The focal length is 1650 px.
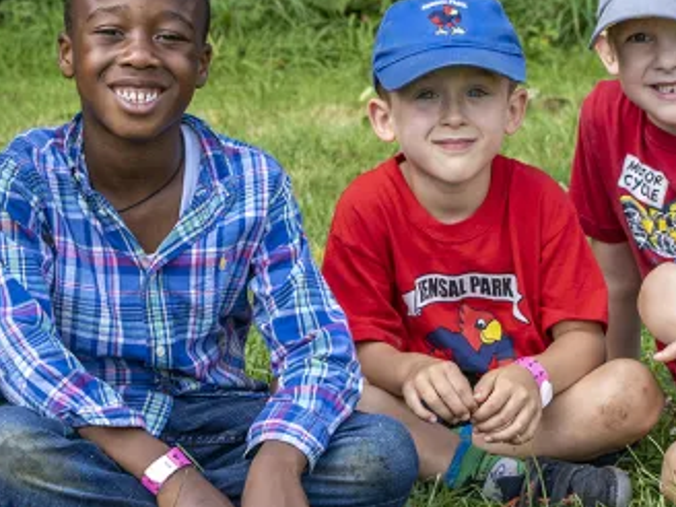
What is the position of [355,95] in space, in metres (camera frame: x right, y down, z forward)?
(0.07, -0.65, 6.82)

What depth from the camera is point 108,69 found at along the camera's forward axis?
2.90 metres

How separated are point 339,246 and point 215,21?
4450 mm

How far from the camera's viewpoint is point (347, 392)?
302 cm

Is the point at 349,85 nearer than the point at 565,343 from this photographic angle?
No

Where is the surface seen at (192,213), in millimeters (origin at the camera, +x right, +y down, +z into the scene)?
(-263, -73, 2980)

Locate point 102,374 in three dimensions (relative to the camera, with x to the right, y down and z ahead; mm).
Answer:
(-438, 225, 3045)

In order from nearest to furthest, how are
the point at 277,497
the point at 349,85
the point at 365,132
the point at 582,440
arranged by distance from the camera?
the point at 277,497
the point at 582,440
the point at 365,132
the point at 349,85

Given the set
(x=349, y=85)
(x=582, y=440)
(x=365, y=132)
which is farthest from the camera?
(x=349, y=85)

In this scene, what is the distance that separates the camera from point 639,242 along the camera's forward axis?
347 centimetres

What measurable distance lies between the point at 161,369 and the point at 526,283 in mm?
767

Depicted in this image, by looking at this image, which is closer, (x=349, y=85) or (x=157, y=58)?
(x=157, y=58)

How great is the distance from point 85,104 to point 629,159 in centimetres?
116

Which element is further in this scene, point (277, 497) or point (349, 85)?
point (349, 85)

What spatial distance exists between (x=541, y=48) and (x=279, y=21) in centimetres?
120

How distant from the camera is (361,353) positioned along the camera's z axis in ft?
10.8

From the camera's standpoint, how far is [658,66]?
3.28 m

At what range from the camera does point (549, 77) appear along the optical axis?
7.10 meters

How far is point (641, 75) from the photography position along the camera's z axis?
3304 millimetres

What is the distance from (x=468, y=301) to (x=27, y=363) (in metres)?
0.95

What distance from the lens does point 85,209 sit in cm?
296

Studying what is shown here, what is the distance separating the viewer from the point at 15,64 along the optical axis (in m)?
7.28

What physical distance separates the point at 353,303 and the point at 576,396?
1.54 feet
